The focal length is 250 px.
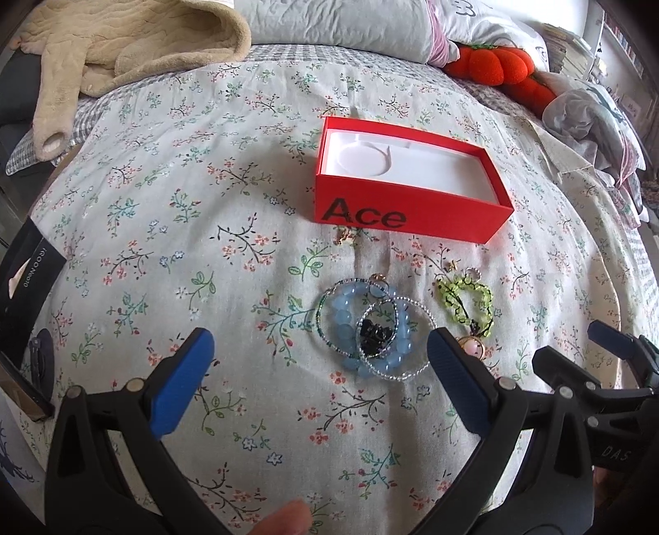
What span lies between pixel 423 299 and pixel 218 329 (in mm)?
157

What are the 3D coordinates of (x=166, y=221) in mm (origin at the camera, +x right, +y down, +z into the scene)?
(-147, -37, 212)

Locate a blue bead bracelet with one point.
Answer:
[347,326]

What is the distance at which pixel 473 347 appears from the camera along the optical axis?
0.16 metres

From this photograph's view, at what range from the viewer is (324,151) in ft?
0.69

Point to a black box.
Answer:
(29, 268)

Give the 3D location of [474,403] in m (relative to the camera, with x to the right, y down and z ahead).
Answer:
(0.052, 0.048, 0.063)

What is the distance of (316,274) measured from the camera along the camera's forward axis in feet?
0.65

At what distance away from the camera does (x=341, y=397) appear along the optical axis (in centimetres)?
15.1

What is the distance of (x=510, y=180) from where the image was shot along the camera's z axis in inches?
11.29

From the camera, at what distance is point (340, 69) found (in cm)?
36.2

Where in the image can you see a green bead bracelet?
(465, 300)

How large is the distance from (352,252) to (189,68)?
19.15 inches

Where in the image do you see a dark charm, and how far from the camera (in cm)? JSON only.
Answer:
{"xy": [372, 331], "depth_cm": 16.8}

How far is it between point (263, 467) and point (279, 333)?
0.10 metres

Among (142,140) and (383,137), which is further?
(142,140)

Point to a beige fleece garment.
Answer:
(103, 45)

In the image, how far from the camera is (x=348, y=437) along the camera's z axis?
0.440 feet

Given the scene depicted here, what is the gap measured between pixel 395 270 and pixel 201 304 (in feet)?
0.51

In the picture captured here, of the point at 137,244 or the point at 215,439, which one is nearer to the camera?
the point at 215,439

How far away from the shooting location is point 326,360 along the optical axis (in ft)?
0.54

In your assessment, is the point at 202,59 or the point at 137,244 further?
the point at 202,59
